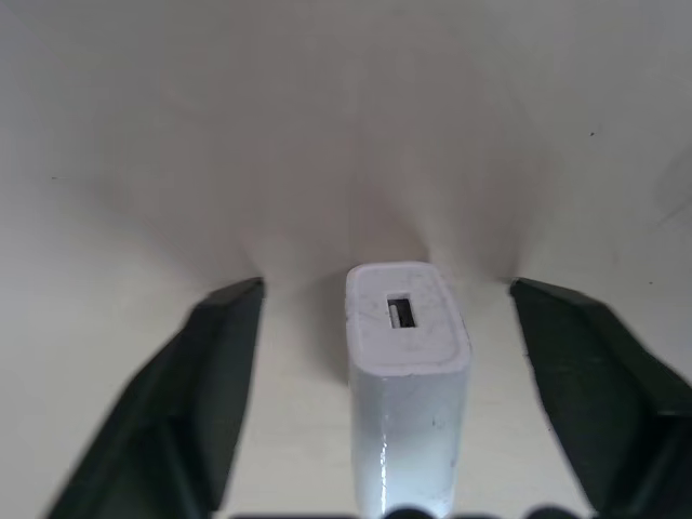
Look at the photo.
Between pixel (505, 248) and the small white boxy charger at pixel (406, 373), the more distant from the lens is pixel (505, 248).
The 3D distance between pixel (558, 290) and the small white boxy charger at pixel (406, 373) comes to 3.8 cm.
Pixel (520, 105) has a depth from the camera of 8.5 cm.
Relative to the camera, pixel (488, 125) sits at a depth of 8.7 cm.
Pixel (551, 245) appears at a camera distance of 10.1 cm.
